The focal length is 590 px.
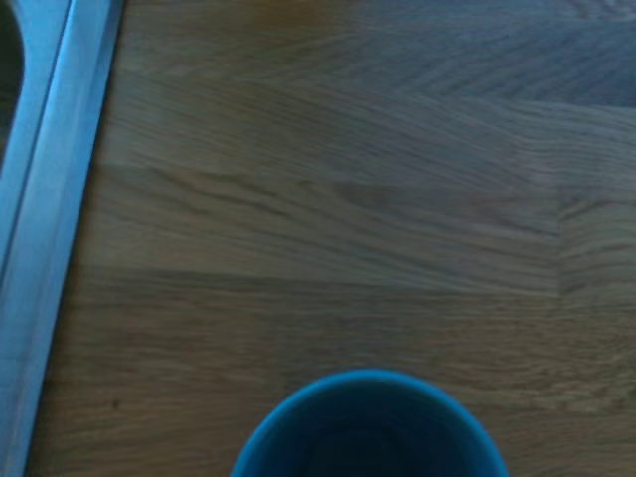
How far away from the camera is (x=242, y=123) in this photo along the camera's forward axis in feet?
1.137

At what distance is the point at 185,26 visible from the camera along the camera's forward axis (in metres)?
0.362

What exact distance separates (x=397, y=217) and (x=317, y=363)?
0.298 ft

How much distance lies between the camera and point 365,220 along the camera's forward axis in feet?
1.078

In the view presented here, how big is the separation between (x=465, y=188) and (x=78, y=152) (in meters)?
0.216

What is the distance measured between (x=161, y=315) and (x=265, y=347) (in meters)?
0.058

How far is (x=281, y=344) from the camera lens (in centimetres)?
31.1

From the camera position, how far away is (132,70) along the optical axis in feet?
1.160

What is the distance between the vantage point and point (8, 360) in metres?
0.296

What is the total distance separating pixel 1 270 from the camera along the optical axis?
0.307 metres

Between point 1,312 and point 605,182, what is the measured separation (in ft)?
1.080

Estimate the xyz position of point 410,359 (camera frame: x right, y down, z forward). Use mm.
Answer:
(44, 61, 309)

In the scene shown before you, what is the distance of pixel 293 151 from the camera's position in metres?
0.341

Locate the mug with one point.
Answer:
(369, 426)

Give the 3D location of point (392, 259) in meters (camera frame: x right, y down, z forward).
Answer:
(0.036, 0.010, 0.323)
